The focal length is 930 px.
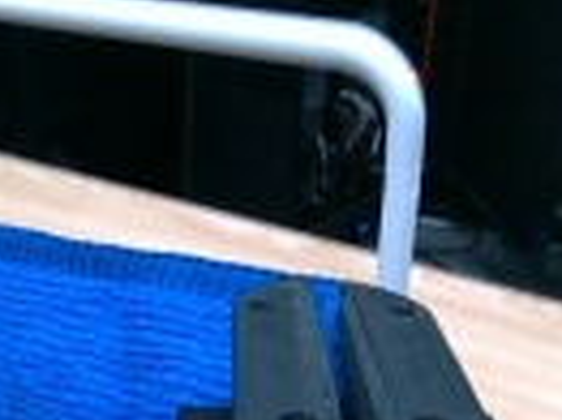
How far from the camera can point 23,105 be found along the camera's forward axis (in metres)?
1.566

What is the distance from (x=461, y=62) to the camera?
2064mm

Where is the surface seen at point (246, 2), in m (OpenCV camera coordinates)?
(-0.059, -0.344, 1.619)

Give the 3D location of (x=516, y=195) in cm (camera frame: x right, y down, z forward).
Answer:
(42.5, -2.3, 171.8)

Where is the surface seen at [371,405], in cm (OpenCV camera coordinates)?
(0.8, 1.8, 8.2)

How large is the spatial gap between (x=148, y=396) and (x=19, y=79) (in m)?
1.499

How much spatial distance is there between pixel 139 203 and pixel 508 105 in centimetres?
130.3

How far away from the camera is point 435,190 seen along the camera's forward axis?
2.175 m

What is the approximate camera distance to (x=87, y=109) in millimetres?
1677

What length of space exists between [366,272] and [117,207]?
0.175 metres

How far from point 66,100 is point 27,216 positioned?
3.634 feet

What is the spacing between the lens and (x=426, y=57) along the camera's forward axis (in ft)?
6.943

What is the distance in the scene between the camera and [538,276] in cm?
189.4

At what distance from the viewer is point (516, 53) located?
1.750m

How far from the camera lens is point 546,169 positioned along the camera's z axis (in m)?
1.594

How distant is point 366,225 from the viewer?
1952 mm
